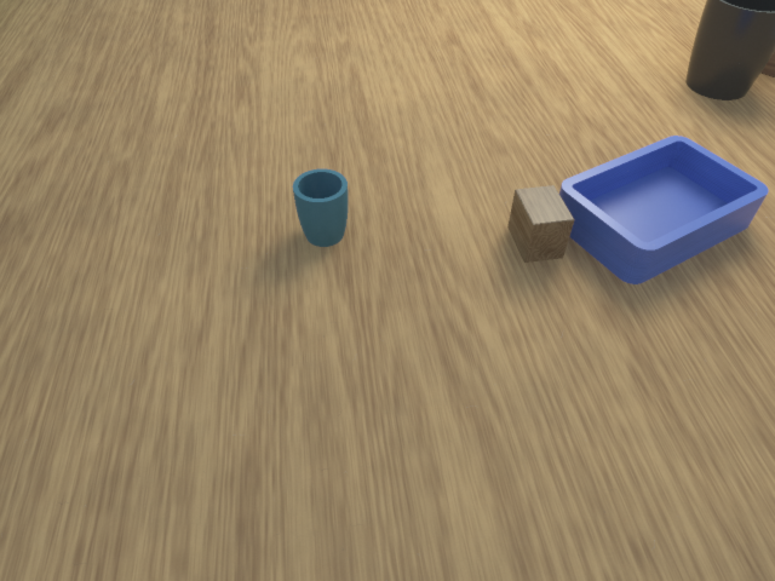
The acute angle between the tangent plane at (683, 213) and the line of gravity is 90°.
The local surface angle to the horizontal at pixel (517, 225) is 90°.
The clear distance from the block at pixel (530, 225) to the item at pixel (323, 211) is 14.3 cm.
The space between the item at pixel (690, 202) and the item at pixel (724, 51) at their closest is 16.4 cm.
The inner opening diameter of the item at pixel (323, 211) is 3.7 cm.
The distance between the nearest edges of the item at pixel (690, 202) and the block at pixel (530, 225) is 0.9 cm.
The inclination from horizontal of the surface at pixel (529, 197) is 0°.
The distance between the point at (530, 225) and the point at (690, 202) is 18.2 cm.
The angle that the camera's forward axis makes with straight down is 43°.
